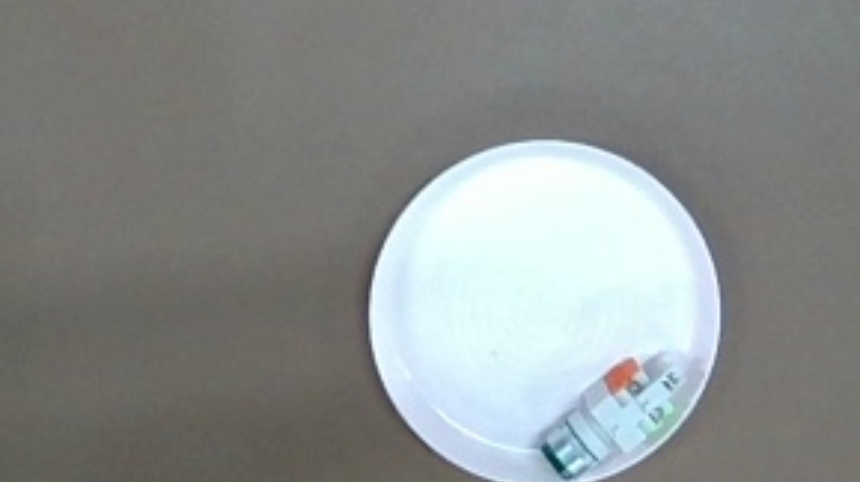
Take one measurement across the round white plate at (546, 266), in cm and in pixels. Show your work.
Actual span ≈ 18.3 cm
Opposite edges: (370, 313), (718, 313)
Apparent span = 718 − 370 = 348 px
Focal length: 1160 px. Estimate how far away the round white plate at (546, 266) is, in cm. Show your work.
Depth = focal length × actual span ÷ apparent span = 1160 × 18.3 ÷ 348 = 61.0 cm
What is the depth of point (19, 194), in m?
0.622
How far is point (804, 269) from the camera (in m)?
0.616
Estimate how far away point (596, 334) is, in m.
0.618
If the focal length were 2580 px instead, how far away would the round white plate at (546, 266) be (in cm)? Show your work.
Depth = focal length × actual span ÷ apparent span = 2580 × 18.3 ÷ 348 = 135.7 cm
